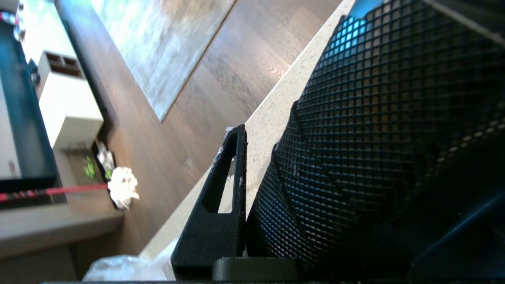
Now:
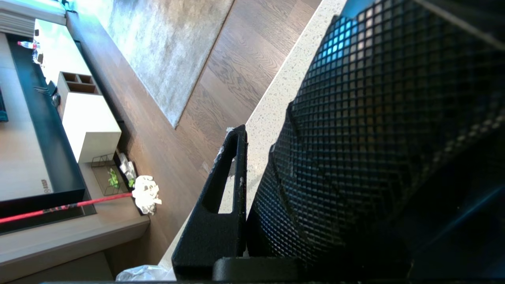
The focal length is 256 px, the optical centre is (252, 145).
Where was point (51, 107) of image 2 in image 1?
[29, 87]
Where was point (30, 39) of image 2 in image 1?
[13, 13]
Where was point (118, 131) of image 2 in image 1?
[100, 119]
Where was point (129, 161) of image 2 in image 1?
[108, 152]
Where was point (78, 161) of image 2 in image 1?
[52, 146]
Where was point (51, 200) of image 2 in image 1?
[17, 184]
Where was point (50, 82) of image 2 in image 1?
[30, 60]
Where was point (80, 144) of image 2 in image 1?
[57, 128]
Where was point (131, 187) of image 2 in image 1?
[108, 179]
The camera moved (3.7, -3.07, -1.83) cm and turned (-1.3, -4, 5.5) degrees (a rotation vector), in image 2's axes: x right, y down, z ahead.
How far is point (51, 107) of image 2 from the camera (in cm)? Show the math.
Match in image 1: (29, 87)
Lens distortion: small
Corrected for the turn = (29, 87) rotated by (1.3, 4, -5.5) degrees = (53, 104)
Shift in y = 104 − 107 = -3 px, too small to triangulate
Depth ≈ 288.5 cm
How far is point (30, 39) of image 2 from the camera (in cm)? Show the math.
Match in image 1: (13, 13)
Lens distortion: small
Corrected for the turn = (13, 13) rotated by (1.3, 4, -5.5) degrees = (31, 36)
Shift in y = 36 − 39 = -3 px, too small to triangulate
Depth ≈ 354.0 cm
